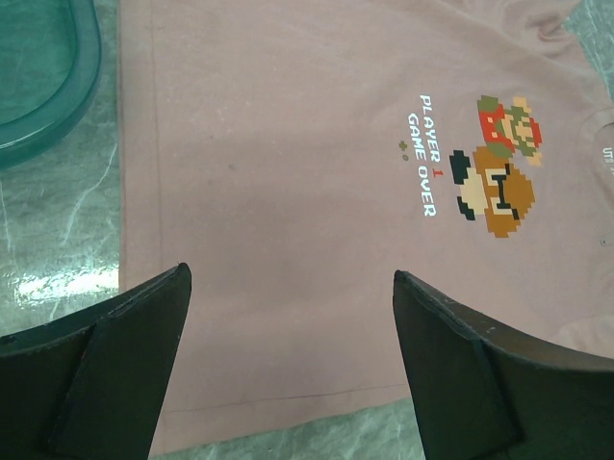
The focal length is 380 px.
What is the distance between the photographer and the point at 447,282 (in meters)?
0.385

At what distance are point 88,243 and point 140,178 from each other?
65 mm

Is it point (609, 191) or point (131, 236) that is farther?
point (609, 191)

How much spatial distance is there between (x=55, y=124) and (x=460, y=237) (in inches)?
14.58

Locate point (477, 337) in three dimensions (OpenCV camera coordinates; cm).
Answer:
(3.7, 2.3, 8.2)

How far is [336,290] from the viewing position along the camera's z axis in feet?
1.127

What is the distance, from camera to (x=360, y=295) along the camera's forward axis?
35.0 centimetres

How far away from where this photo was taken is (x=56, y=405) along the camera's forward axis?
0.232ft

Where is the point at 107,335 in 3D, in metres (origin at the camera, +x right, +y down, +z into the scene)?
(-0.047, 0.025, 0.088)

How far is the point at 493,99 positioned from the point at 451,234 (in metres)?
0.195

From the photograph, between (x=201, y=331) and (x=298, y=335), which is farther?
(x=298, y=335)

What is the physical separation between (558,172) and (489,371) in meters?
0.503

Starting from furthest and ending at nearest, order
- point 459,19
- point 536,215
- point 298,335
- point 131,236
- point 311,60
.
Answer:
point 459,19 > point 536,215 > point 311,60 > point 298,335 > point 131,236

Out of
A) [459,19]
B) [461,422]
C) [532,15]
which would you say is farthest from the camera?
[532,15]

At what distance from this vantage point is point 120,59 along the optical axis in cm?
32.4

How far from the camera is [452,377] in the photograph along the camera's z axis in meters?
0.089

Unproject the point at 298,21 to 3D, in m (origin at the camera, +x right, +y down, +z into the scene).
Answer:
(-0.009, -0.220, 0.396)

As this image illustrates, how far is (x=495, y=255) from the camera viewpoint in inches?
16.23

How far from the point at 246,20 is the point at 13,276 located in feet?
1.002

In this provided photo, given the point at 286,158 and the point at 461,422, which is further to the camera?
the point at 286,158

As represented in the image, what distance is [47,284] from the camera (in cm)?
27.1

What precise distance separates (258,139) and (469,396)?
1.008 ft

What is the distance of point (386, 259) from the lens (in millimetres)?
367
